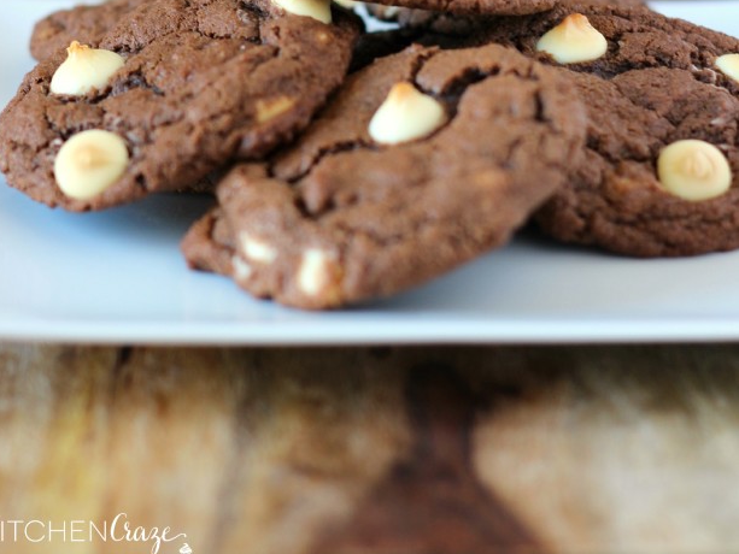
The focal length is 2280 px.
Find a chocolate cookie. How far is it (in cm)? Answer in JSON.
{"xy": [393, 180], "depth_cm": 35.8}
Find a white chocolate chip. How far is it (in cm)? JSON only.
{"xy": [406, 116], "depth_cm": 36.9}
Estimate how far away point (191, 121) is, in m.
0.38
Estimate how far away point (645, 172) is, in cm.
38.5
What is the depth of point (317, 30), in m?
0.39
